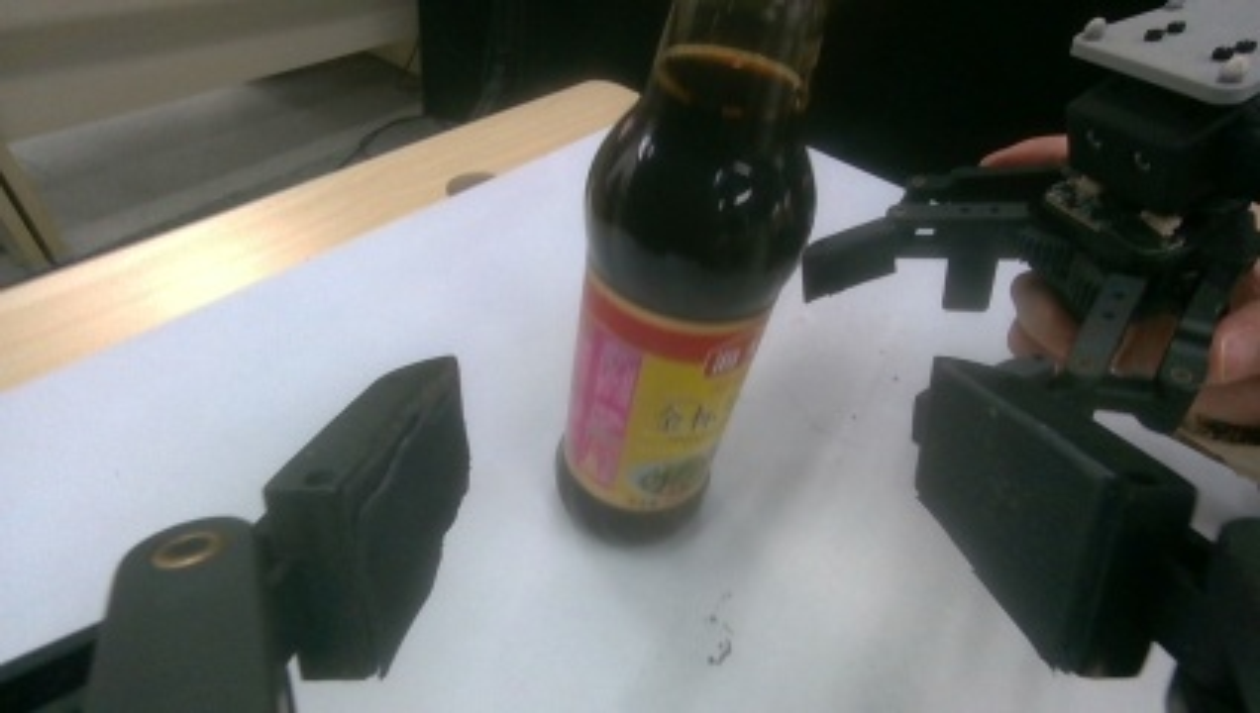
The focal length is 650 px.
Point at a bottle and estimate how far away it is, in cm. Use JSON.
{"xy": [702, 179], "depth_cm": 15.9}
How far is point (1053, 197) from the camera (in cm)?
22.7
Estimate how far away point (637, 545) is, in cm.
27.5
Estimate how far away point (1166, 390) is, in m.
0.17
